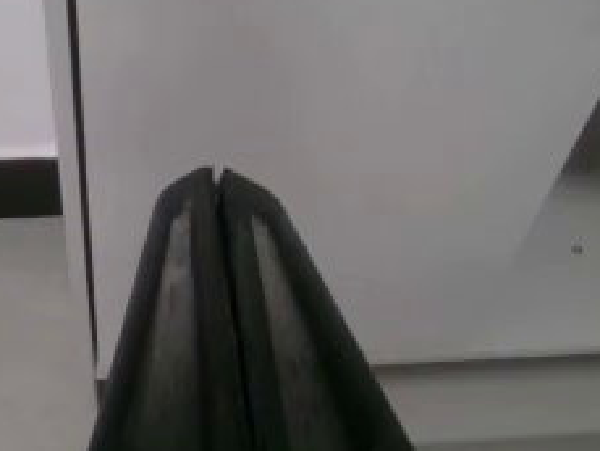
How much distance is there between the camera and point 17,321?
61.3cm

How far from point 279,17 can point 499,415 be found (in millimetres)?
421

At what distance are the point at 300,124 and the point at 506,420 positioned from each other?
37.4 cm

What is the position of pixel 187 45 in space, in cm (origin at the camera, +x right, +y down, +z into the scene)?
(-4.2, -6.5, 30.7)

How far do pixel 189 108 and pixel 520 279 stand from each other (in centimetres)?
30.9

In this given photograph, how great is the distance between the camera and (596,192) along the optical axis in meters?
0.62

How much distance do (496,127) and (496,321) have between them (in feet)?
0.66

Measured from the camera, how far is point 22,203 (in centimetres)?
64.9

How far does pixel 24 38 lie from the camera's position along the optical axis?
1.823ft

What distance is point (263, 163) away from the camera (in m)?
0.36

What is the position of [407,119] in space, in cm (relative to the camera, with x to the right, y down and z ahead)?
(4.1, -4.3, 36.1)

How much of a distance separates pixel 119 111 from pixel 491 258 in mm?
214

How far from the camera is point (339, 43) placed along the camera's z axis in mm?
322

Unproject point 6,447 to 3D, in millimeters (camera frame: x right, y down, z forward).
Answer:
(-203, 153, 561)

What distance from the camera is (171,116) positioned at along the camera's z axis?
33.0cm

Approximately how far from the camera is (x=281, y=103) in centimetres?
33.9

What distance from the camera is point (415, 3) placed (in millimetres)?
317
